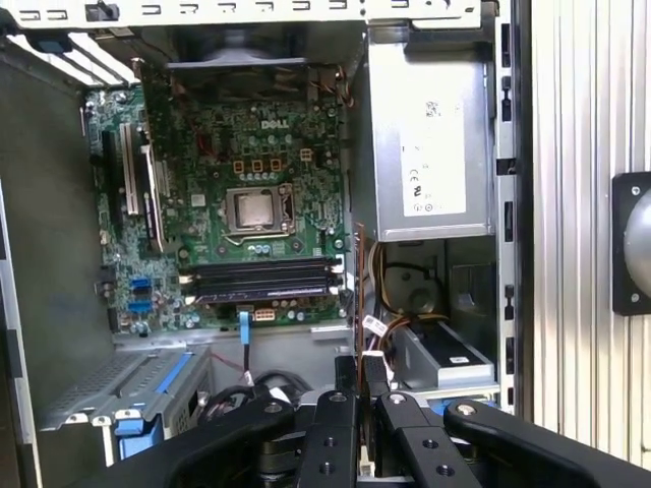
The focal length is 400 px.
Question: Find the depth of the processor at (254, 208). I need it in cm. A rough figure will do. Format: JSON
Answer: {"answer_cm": 40}

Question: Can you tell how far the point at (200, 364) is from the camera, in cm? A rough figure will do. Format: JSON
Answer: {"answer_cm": 39}

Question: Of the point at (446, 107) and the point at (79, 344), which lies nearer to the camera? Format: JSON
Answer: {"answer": "point at (446, 107)"}

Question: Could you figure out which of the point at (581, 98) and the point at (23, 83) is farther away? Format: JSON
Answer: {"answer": "point at (581, 98)"}

